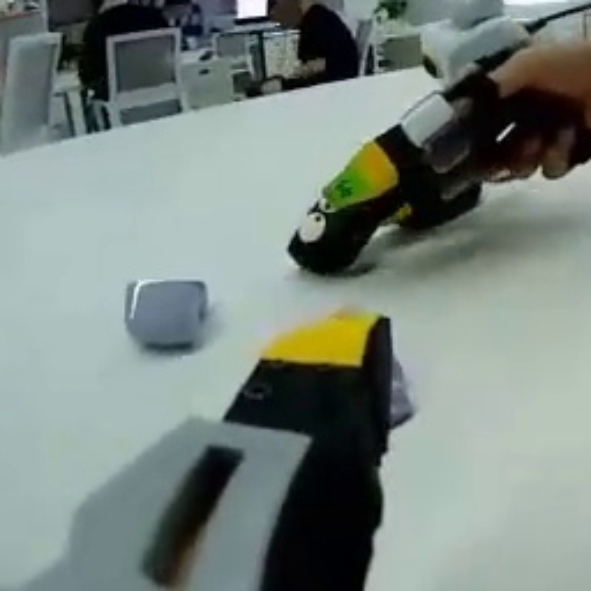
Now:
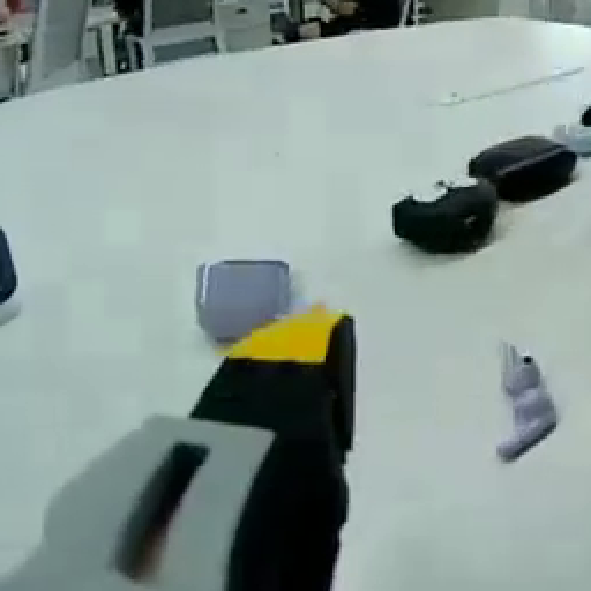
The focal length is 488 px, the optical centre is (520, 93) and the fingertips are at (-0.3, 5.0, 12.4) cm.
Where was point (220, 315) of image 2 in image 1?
[148, 327]
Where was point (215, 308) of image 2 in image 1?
[143, 321]
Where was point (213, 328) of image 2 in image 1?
[143, 338]
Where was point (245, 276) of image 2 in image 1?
[169, 294]
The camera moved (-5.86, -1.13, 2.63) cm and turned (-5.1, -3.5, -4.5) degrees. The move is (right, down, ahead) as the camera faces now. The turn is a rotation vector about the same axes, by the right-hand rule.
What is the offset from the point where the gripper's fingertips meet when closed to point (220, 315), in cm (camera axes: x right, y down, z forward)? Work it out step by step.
Match in image 1: (148, 327)
Lens distortion: too large to triangulate
Estimated depth ≈ 18.2 cm
Right of the camera ≈ -14.2 cm
Down from the camera ≈ 10.5 cm
Offset = (right, down, depth) − fingertips = (-14.2, 10.5, 18.2) − (-0.3, 5.0, 12.4) = (-13.9, 5.5, 5.8) cm
Would the fingertips close on that exact spot? no
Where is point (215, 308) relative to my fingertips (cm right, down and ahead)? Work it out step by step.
Match in image 1: (143, 321)
Lens distortion: too large to triangulate
Estimated depth ≈ 18.2 cm
Right of the camera ≈ -14.4 cm
Down from the camera ≈ 10.2 cm
Offset = (right, down, depth) − fingertips = (-14.4, 10.2, 18.2) − (-0.3, 5.0, 12.4) = (-14.1, 5.2, 5.8) cm
Would the fingertips close on that exact spot? no
